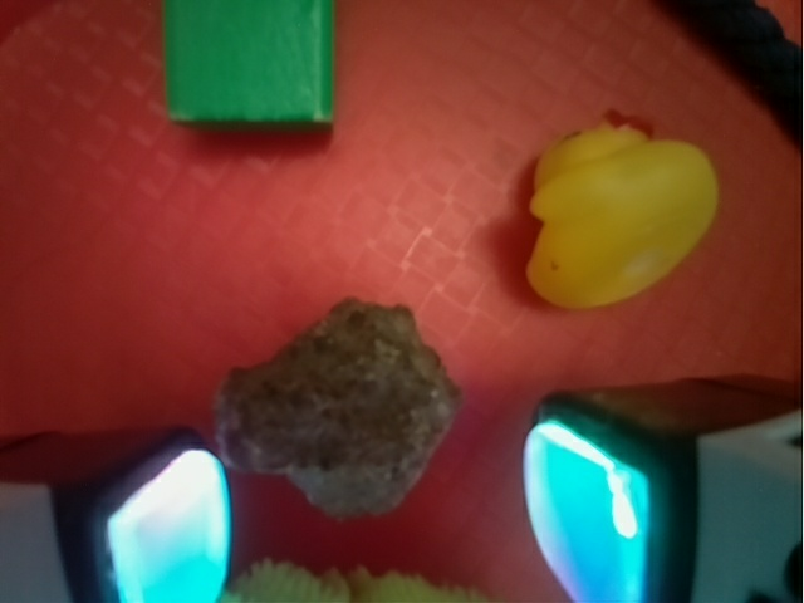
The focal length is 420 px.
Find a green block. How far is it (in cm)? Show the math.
Location: (250, 59)
Opposite edges: (165, 63), (333, 63)
Apparent span = 333 - 165 = 168 px
Actual span ≈ 2.8 cm
Depth = focal length * actual span / apparent span = 420 * 2.8 / 168 = 7.0 cm
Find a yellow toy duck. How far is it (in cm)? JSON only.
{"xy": [622, 225], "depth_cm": 6.2}
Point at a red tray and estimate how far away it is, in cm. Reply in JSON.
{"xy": [151, 250], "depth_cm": 8.0}
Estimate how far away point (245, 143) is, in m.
0.081
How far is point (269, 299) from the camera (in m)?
0.081
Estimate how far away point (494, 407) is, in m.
0.084
